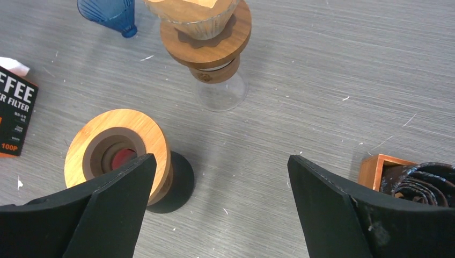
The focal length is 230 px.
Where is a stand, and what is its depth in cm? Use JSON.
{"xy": [78, 156], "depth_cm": 21.6}
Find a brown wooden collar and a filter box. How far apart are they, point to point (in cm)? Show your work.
Brown wooden collar: pixel (239, 35), depth: about 23.8 cm
Filter box: pixel (15, 107), depth: about 37.9 cm
Difference in the image plane: about 36.4 cm
Depth difference = 37.9 - 23.8 = 14.1 cm
Distance = sqrt(difference in the image plane^2 + depth difference^2) = sqrt(36.4^2 + 14.1^2) = 39.0 cm
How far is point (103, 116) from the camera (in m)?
0.23
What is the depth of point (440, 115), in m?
0.33
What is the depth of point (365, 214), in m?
0.07
